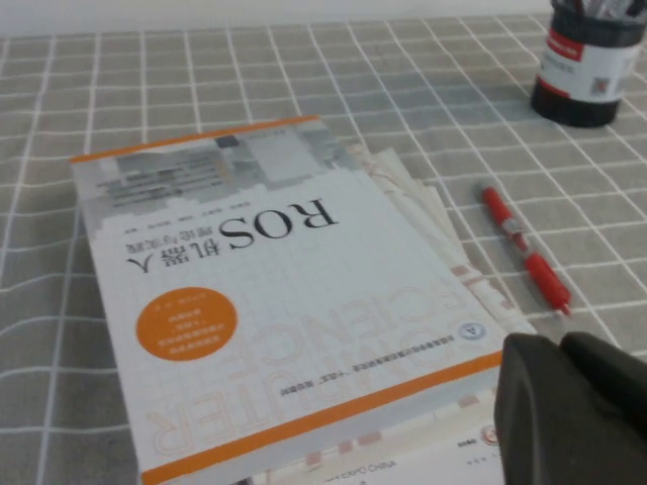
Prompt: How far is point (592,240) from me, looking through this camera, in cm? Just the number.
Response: 45.3

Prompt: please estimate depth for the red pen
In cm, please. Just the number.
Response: 43.6

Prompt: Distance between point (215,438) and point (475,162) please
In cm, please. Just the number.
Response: 35.7

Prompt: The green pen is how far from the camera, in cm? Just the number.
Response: Not in frame

